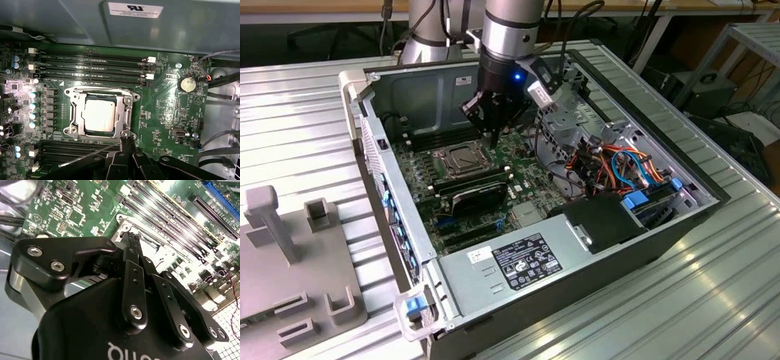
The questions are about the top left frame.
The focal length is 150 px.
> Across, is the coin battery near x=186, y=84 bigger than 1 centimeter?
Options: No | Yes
Yes
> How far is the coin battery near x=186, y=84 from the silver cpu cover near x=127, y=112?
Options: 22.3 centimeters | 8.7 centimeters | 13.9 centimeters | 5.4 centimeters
8.7 centimeters
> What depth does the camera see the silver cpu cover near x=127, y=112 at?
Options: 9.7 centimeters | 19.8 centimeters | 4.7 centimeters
19.8 centimeters
